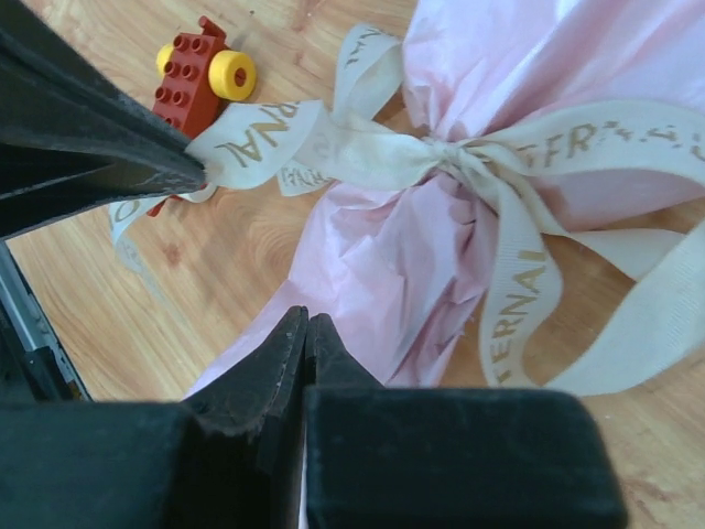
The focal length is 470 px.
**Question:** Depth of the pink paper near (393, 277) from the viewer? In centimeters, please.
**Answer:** 16.9 centimeters

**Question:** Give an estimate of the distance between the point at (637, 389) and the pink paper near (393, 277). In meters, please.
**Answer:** 0.102 meters

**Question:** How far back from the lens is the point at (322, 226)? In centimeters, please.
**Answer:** 19.4 centimeters

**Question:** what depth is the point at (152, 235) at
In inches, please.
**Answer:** 11.9 inches

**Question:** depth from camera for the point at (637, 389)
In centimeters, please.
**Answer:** 18.2 centimeters

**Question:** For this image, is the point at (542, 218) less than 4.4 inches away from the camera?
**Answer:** Nope

